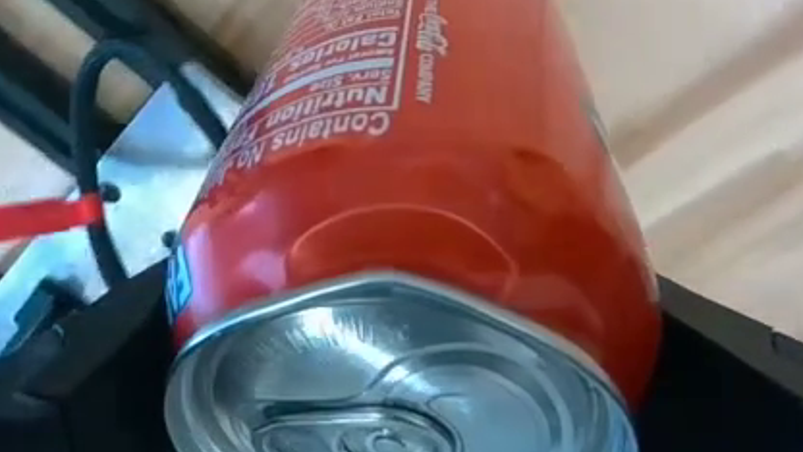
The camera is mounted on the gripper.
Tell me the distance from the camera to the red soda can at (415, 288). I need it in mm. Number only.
62
